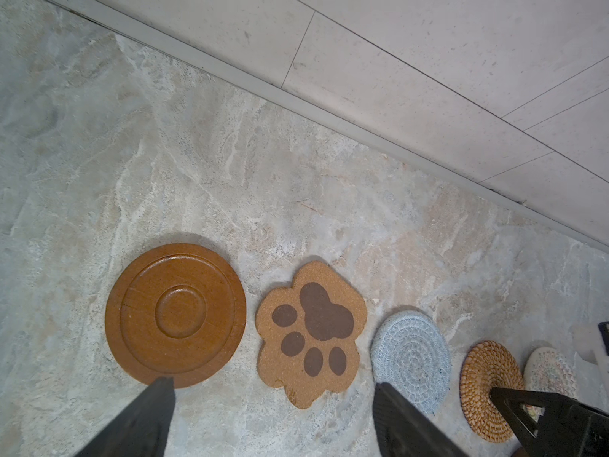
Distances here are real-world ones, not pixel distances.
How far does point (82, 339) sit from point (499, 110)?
1.502 feet

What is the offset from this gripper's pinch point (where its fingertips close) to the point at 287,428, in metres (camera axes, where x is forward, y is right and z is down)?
(0.135, -0.006, 0.117)

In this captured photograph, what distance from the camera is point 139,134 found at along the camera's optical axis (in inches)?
8.66

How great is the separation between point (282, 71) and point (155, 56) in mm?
132

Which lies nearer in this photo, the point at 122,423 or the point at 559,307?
the point at 122,423

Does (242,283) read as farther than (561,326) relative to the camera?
No

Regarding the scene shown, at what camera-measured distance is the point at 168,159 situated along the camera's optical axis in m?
0.227

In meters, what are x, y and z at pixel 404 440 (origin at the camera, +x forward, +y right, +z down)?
(0.074, 0.028, 0.056)

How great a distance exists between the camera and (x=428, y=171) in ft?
1.202

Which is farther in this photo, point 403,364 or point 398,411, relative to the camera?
point 403,364

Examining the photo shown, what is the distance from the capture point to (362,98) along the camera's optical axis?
31.8 cm

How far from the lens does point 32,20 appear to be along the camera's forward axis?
201mm

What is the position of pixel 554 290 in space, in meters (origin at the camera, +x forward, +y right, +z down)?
(0.432, 0.378, 0.090)

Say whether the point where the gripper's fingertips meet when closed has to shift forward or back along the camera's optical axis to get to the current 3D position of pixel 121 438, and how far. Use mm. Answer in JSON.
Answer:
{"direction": "back", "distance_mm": 37}

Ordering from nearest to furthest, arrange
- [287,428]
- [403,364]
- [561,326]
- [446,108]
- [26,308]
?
[26,308], [287,428], [403,364], [446,108], [561,326]

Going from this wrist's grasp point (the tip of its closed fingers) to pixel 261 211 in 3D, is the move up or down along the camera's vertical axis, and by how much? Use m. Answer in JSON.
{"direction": "up", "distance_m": 0.070}

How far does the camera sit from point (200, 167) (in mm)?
238

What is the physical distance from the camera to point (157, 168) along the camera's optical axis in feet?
0.725

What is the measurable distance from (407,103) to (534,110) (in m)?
0.131

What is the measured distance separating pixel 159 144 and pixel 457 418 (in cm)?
42.7

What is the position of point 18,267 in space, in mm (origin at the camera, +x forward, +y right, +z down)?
(167, -213, 27)

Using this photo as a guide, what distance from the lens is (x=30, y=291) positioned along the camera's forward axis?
0.168m

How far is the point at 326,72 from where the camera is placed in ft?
0.963

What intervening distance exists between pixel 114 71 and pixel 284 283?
0.796 feet

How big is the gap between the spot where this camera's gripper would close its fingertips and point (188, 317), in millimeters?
143

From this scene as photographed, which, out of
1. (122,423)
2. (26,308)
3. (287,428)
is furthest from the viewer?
(287,428)

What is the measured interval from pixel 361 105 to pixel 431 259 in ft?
0.652
